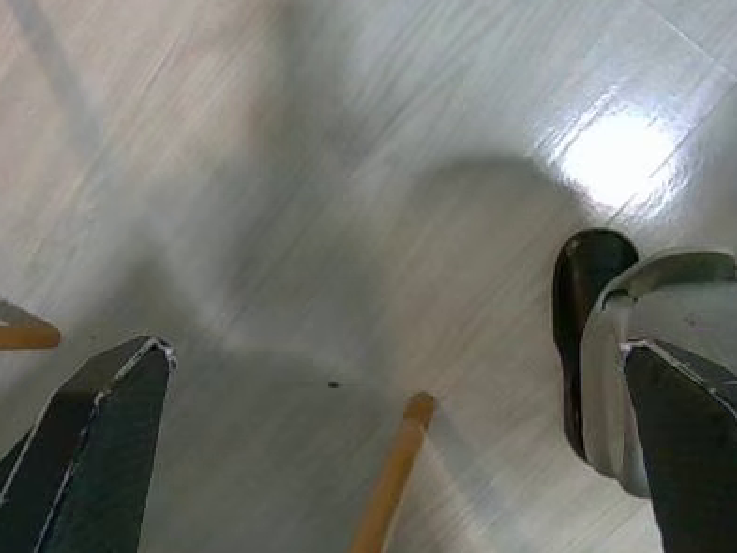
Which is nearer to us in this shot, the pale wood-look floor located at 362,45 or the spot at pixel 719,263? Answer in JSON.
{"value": "spot at pixel 719,263"}
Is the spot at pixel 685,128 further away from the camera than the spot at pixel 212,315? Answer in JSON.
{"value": false}
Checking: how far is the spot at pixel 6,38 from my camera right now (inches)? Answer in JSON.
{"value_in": 25.8}
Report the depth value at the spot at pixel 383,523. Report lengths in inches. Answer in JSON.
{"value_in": 20.8}
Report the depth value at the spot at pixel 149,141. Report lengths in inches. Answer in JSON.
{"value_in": 26.1}
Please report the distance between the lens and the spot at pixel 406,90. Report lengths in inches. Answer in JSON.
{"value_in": 24.5}
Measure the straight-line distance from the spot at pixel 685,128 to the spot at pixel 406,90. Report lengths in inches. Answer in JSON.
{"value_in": 8.7}
